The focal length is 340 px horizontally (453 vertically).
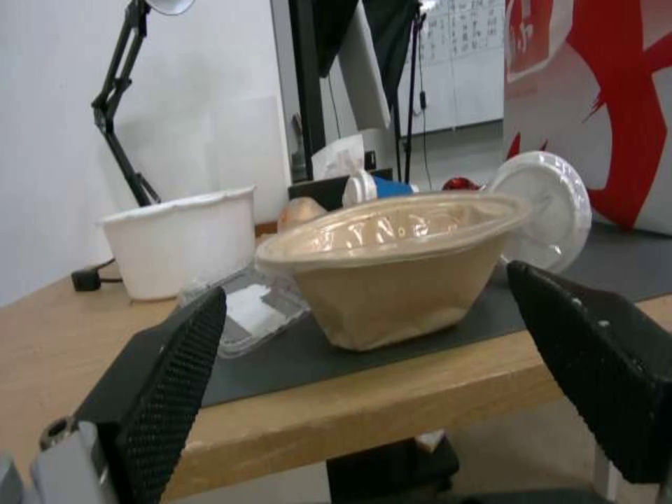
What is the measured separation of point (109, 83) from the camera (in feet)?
2.032

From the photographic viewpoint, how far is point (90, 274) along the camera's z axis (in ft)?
1.830

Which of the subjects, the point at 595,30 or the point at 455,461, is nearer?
the point at 595,30

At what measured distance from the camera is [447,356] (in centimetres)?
22.3

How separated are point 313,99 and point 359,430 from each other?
832mm

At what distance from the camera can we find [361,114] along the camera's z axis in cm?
149.9

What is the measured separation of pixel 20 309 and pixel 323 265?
598 millimetres

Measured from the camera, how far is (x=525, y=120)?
19.72 inches

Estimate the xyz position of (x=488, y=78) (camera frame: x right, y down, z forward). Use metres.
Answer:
(1.164, -1.058, 2.589)

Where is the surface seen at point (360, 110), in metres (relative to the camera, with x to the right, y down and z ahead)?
(0.105, -0.496, 1.493)

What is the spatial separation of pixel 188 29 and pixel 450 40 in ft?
7.506

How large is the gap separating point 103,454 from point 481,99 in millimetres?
2962

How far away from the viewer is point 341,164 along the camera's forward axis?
29.92 inches

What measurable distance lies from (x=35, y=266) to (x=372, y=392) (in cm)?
91.3

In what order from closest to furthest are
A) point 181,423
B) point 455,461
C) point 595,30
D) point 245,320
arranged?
point 181,423, point 245,320, point 595,30, point 455,461

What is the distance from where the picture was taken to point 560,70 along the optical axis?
0.435 metres

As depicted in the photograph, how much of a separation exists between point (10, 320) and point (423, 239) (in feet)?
1.948

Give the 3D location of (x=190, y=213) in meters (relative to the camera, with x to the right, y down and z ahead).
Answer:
(-0.181, -0.044, 0.419)

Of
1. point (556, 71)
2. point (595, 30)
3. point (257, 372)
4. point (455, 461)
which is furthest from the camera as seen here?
point (455, 461)

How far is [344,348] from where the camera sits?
0.812ft

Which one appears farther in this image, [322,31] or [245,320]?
[322,31]

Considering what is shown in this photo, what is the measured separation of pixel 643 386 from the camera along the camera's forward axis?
0.066 metres

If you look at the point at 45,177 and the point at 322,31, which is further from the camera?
the point at 322,31
